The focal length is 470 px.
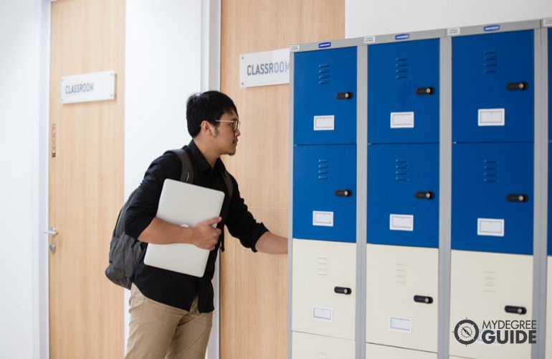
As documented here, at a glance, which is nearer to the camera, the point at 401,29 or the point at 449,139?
the point at 449,139

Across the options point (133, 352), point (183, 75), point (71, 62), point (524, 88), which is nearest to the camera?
point (524, 88)

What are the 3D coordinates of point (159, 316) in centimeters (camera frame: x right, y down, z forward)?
(-55, 65, 224)

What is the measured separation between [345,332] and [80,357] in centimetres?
258

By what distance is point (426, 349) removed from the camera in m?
2.02

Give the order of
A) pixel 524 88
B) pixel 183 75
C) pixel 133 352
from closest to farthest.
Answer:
pixel 524 88, pixel 133 352, pixel 183 75

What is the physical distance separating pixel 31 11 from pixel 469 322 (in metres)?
3.99

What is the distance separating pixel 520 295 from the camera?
188 centimetres

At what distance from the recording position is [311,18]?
2.80m

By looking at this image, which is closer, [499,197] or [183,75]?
[499,197]

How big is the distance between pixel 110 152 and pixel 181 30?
113 centimetres

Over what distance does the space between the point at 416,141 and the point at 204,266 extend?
1144mm

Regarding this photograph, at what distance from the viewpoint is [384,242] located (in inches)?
82.4

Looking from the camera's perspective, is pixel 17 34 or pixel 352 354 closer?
pixel 352 354

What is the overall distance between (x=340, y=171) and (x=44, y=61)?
300cm

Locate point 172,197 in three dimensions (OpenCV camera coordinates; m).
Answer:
(-0.48, 0.08, 2.21)

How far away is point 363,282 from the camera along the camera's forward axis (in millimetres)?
2139

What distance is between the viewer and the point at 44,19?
3947 millimetres

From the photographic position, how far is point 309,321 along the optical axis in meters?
2.26

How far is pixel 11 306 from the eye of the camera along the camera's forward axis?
410 centimetres

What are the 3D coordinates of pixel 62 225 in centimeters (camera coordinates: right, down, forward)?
(-175, 38, 388)

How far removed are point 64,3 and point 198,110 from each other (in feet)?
7.54

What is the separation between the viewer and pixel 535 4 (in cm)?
227
